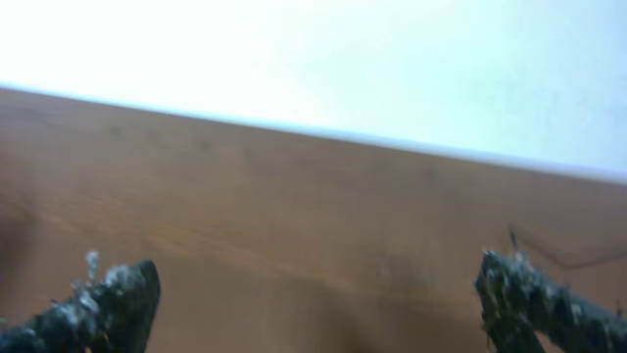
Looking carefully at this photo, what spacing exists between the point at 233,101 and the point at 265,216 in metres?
0.309

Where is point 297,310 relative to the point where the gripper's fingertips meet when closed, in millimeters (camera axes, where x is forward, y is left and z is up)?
(247, 14, -111)

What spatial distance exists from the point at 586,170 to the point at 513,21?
31.8 cm

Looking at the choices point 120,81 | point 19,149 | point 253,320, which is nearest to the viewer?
point 253,320

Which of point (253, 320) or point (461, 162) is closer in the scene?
point (253, 320)

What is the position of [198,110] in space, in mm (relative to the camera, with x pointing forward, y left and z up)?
(685, 242, 140)

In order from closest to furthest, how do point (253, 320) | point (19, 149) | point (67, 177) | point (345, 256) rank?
point (253, 320), point (345, 256), point (67, 177), point (19, 149)

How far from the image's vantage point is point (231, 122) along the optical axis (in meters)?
0.655

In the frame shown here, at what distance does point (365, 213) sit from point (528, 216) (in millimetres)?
249

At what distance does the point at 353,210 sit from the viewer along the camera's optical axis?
0.469 meters

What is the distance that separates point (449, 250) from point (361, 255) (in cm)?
11.8

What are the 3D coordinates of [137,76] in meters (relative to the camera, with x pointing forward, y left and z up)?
(0.671, 0.368, 0.208)

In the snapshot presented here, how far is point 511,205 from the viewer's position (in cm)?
49.5

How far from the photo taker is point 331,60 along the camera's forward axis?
22.35 inches

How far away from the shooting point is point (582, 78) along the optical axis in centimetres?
50.9

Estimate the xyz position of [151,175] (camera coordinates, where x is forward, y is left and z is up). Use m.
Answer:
(0.510, 0.257, 0.000)

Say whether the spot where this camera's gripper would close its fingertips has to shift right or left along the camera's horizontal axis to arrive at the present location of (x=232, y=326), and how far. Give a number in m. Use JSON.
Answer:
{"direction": "left", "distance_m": 0.080}

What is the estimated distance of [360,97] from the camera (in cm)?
59.5

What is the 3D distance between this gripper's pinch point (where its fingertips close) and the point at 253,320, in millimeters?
271

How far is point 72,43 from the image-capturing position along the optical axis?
2.159 feet

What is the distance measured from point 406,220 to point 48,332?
441 mm

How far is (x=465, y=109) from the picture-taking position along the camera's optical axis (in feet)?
1.867

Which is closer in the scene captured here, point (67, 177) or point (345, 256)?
point (345, 256)

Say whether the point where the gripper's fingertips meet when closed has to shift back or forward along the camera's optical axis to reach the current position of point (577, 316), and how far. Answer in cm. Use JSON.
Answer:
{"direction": "back", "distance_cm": 3.2}

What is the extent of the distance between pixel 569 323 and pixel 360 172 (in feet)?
1.582

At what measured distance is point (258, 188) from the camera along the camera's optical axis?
49.7 centimetres
